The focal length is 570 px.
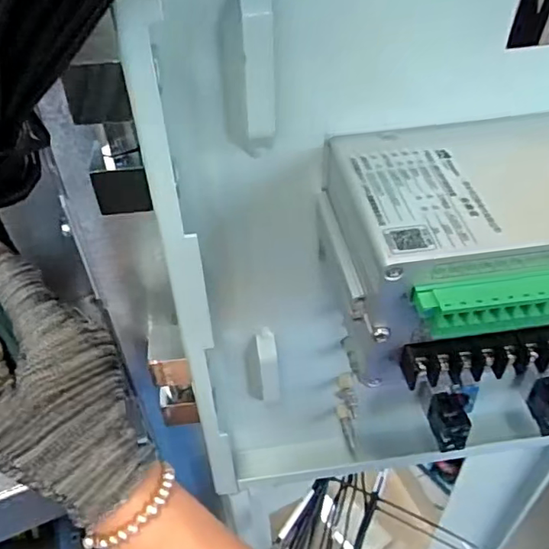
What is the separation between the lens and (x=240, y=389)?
349 millimetres

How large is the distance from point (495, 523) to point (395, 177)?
109.6cm

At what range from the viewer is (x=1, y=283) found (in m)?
0.273

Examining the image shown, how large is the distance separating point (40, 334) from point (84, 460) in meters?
0.063

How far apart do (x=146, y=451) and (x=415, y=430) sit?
0.609ft

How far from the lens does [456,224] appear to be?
196 mm

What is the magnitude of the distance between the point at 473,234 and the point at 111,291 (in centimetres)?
18.1

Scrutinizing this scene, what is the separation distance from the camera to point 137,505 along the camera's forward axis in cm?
27.2

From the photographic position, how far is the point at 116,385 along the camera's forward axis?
29.5cm

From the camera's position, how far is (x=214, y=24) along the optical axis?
200mm

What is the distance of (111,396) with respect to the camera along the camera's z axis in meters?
0.287

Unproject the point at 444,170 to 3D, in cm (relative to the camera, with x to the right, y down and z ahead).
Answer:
(6.2, -3.7, 21.9)

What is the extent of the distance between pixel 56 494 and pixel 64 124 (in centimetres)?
17.1

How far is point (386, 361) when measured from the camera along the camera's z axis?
22.0 cm

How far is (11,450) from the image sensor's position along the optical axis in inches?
10.16

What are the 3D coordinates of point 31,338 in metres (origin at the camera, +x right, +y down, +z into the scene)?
(-0.116, 0.032, 0.265)

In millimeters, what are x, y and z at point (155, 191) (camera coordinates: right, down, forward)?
(-44, -29, 210)

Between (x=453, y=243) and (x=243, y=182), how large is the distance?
95 millimetres
